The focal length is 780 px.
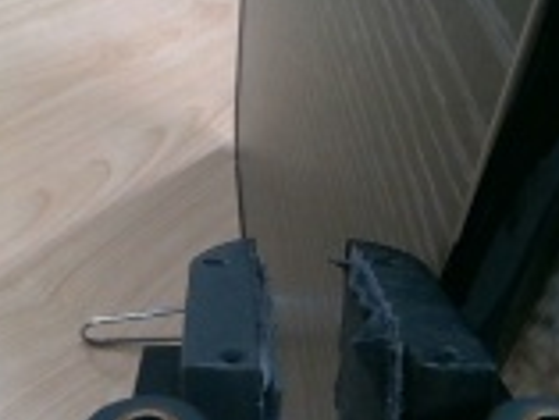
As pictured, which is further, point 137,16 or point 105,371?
point 137,16

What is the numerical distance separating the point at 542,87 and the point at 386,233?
6.0 cm

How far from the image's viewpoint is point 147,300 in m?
0.336

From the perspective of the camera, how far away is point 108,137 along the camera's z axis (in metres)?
0.407

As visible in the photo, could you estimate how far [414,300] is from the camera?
0.304 ft

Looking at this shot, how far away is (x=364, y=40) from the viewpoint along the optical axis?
6.62 inches

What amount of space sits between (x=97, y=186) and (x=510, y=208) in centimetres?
31.1

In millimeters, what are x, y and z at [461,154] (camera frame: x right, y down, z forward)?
(21, -6, 93)

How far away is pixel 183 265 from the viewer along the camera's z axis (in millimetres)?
361

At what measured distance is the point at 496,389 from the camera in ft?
0.257

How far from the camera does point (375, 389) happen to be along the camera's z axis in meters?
0.086

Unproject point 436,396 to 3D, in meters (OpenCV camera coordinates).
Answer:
(0.016, 0.019, 0.078)

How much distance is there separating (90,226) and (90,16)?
18.5cm

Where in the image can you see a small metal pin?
(129, 329)

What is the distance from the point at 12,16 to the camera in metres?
0.453

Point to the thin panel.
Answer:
[361,83]

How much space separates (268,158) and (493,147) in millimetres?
221
